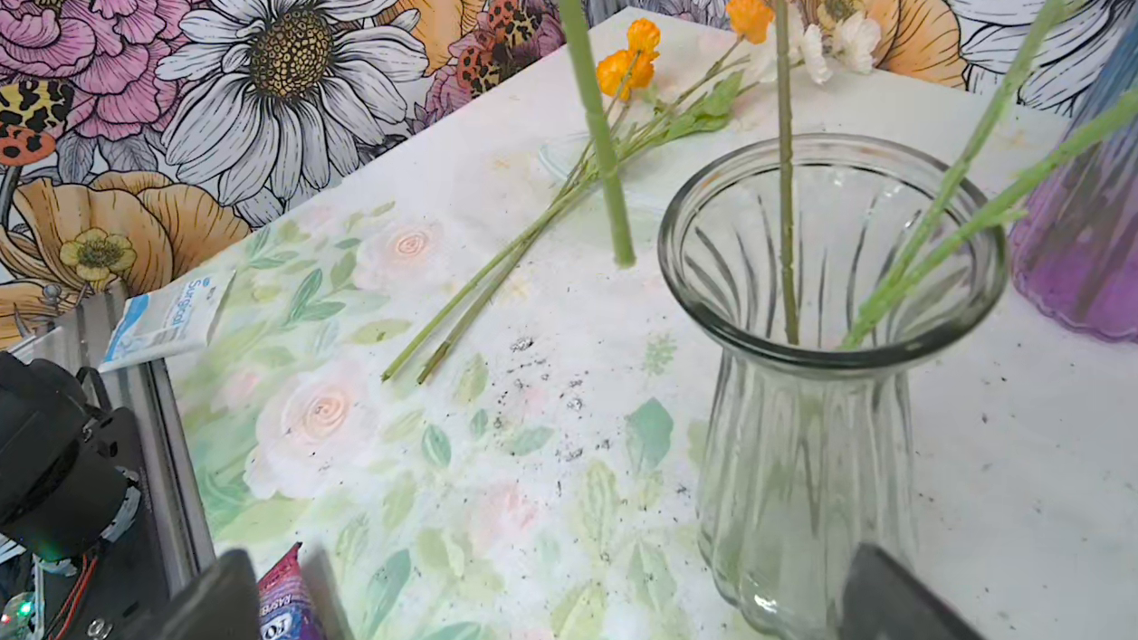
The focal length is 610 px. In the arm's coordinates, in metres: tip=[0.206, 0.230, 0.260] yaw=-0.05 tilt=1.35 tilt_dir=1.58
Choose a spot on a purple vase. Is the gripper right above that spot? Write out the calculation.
Purple vase: at (1137, 233)
Spot straight below the gripper: below the image
Error right in the image: about 0.286 m
Error up in the image: about 0.211 m
Image right, in the arm's axes = (cos(yaw), sin(yaw)) = (cos(-0.05), sin(-0.05)) = (0.999, -0.050)
Image up, in the arm's axes = (-sin(yaw), cos(yaw)) = (0.050, 0.999)
Move = error right * image right + error up * image up = 0.286 * (0.999, -0.050) + 0.211 * (0.050, 0.999) = (0.296, 0.196) m
Target = tip + move = (0.206, 0.230) + (0.296, 0.196) = (0.502, 0.426) m
Length of the move = sqrt(0.296^2 + 0.196^2) = 0.355 m
Lined up (within 0.02 m)? 0.355 >= 0.02, so no
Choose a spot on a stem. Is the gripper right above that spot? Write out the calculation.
Stem: at (787, 225)
Spot straight below the gripper: below the image
Error right in the image: about 0.076 m
Error up in the image: about 0.133 m
Image right, in the arm's axes = (cos(yaw), sin(yaw)) = (cos(-0.05), sin(-0.05)) = (0.999, -0.050)
Image up, in the arm's axes = (-sin(yaw), cos(yaw)) = (0.050, 0.999)
Move = error right * image right + error up * image up = 0.076 * (0.999, -0.050) + 0.133 * (0.050, 0.999) = (0.083, 0.129) m
Target = tip + move = (0.206, 0.230) + (0.083, 0.129) = (0.289, 0.359) m
Length of the move = sqrt(0.083^2 + 0.129^2) = 0.153 m
Lined up (within 0.02 m)? 0.153 >= 0.02, so no
